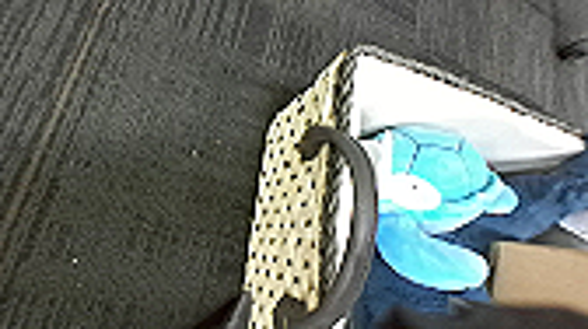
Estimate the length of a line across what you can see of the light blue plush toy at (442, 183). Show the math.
True size: about 15.4 cm
Edges: (436, 126), (454, 290)
Size in pixels = sqrt((454 - 436)^2 + (290 - 126)^2) = 165 px
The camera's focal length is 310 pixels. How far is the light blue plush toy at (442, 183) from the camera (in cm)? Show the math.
Depth = focal length * true size / size in pixels = 310 * 15.4 / 165 = 28.9 cm
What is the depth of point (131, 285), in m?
0.30
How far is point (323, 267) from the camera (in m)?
0.20
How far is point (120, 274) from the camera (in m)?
0.29
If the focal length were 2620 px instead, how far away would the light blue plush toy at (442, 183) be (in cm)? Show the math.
Depth = focal length * true size / size in pixels = 2620 * 15.4 / 165 = 244.5 cm
